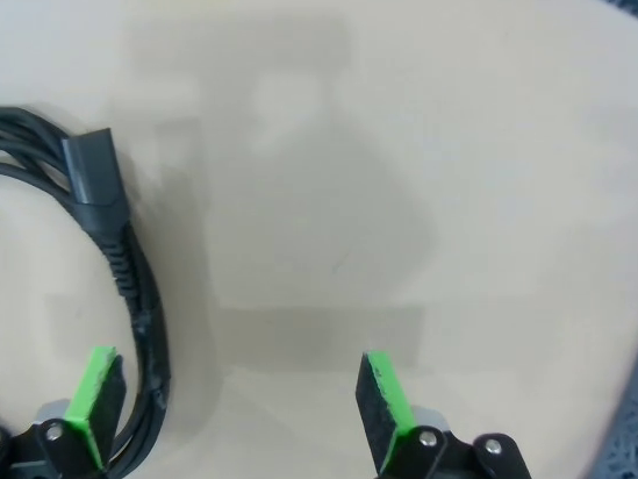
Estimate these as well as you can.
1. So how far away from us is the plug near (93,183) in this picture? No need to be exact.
0.12 m.
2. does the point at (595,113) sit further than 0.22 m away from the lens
No.
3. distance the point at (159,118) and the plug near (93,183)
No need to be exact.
0.04 m.
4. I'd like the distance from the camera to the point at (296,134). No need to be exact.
0.15 m.
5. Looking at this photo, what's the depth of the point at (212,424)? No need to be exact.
0.17 m.
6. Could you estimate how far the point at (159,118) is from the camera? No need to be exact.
0.14 m.
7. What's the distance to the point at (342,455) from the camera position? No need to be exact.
0.18 m.
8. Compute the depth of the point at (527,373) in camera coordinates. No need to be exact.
0.19 m.
